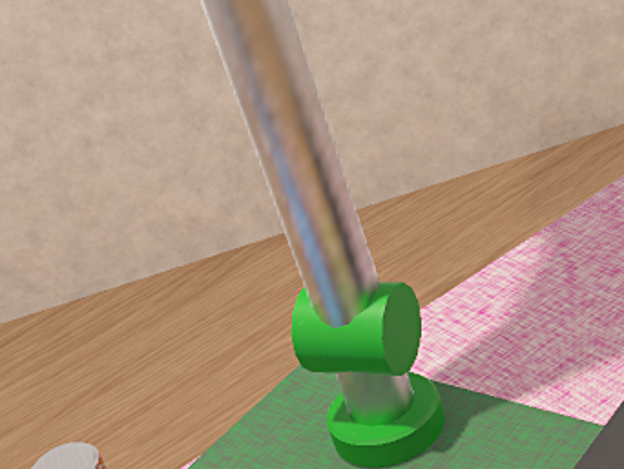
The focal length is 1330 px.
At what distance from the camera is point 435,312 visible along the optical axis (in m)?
1.461

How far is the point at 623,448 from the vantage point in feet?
3.825

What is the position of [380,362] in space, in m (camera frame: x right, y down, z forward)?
(0.062, 0.115, 1.193)

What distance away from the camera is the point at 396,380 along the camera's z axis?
4.078ft

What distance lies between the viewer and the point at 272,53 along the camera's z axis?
1064 mm

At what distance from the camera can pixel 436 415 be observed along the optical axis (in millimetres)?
1261

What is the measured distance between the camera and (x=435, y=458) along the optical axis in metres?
1.245

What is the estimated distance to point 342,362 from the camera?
1214 millimetres

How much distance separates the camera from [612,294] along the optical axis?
1397 mm

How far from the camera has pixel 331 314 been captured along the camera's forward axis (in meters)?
1.196
